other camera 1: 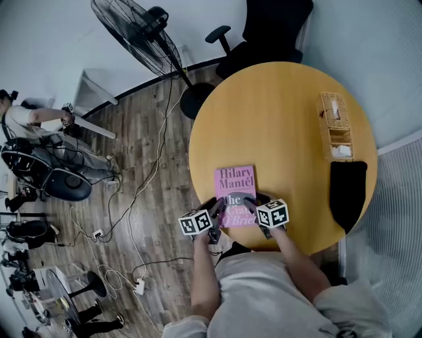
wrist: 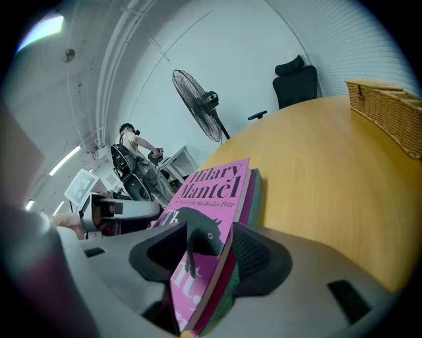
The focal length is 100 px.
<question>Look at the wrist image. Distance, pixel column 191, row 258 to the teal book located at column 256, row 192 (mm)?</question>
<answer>approx. 125 mm</answer>
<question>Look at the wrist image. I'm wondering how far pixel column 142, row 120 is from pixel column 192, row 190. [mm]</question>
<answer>approx. 2403 mm</answer>
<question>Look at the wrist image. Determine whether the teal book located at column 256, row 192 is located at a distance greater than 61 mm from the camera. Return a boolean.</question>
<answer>true</answer>
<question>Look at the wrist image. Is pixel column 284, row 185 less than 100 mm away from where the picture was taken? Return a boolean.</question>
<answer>false</answer>
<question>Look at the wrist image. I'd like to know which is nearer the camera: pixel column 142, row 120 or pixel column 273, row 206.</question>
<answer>pixel column 273, row 206</answer>
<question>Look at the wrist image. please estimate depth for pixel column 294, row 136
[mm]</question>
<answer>approx. 220 mm</answer>
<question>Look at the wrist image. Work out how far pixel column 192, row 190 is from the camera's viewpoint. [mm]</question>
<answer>approx. 154 mm</answer>
